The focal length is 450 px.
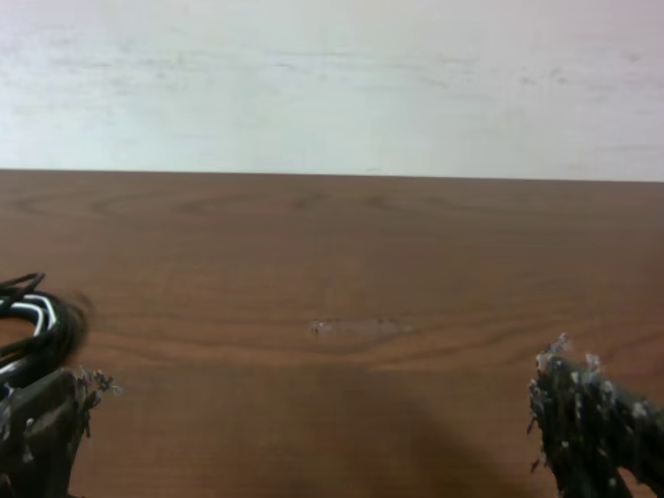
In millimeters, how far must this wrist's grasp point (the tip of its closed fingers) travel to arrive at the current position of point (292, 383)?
219

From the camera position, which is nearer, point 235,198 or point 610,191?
point 235,198

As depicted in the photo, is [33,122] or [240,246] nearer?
[240,246]

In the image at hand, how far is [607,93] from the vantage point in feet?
1.905

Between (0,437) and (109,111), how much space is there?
58.0 cm

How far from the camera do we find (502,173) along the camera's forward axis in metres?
0.630

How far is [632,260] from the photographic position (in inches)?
18.54

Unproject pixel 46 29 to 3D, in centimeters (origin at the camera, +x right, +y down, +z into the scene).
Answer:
(-33.6, -25.9, 49.9)

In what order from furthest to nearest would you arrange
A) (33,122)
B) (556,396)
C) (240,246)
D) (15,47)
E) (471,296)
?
(33,122)
(15,47)
(240,246)
(471,296)
(556,396)

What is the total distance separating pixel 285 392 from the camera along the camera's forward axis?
299mm

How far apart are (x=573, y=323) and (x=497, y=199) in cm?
23.0

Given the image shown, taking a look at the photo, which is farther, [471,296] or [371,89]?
[371,89]

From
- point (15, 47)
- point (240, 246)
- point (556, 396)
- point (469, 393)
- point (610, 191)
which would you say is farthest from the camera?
point (610, 191)

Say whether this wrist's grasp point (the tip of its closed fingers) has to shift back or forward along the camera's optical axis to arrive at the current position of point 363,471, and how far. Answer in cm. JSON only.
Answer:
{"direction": "forward", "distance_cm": 16.1}

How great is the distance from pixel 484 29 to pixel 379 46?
4.81 inches

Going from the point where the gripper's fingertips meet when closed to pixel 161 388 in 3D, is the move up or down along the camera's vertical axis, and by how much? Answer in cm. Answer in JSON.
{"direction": "down", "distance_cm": 5.9}

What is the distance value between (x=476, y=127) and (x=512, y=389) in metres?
0.381

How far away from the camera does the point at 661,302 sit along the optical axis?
412mm

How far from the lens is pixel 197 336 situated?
33.5cm

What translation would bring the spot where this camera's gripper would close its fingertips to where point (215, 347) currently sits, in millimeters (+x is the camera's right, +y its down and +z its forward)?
(-80, 39, 232)

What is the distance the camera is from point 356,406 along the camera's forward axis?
0.294m

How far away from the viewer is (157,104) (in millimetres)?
552

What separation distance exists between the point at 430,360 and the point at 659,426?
0.891 feet

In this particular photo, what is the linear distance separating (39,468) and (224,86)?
0.535m

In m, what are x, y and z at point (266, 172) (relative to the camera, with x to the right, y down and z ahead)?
(-0.091, -0.105, 0.608)

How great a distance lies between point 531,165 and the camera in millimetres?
627

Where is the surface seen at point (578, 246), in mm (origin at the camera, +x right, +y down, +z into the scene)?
(257, -2, 486)
